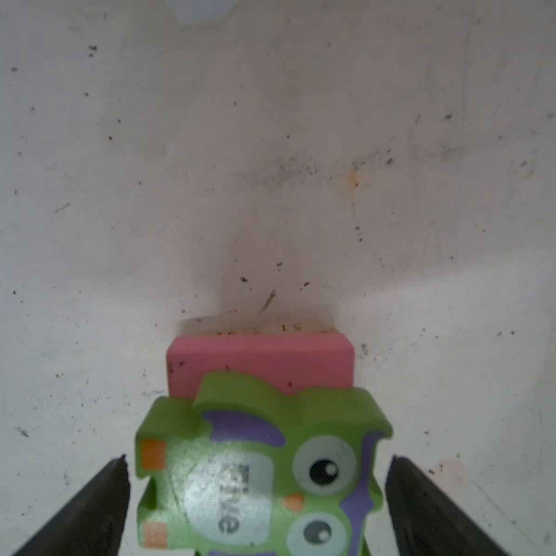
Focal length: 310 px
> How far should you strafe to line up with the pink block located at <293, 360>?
Right: 1.2cm
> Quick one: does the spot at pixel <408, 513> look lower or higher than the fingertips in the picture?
Lower
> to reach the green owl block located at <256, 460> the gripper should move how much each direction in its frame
Right: 0.0cm, then up: 1.2cm, then back: 0.4cm
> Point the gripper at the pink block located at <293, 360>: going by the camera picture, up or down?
Up
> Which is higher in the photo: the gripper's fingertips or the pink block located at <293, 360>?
The pink block located at <293, 360>
